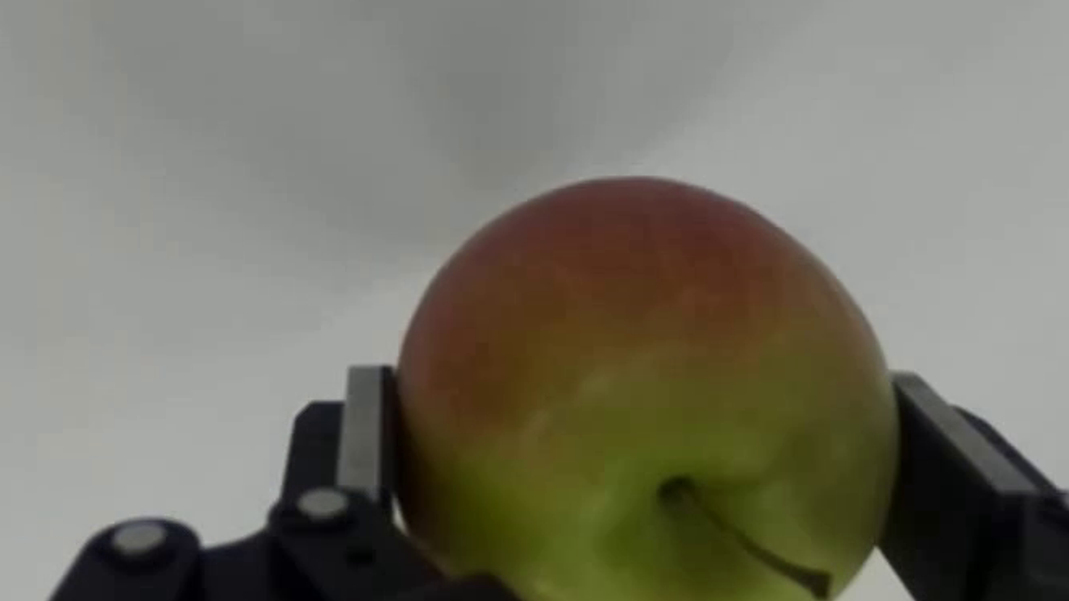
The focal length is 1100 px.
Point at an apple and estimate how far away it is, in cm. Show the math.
Position in the image: (631, 356)
Endpoints: (431, 284), (866, 558)
Size in the image = sqrt((866 - 431)^2 + (558 - 284)^2) = 514 px
True size ≈ 6.8 cm
Depth = focal length * true size / size in the image = 1100 * 6.8 / 514 = 14.6 cm
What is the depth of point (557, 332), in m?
0.137
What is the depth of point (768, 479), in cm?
13.7
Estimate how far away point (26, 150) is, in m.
0.196
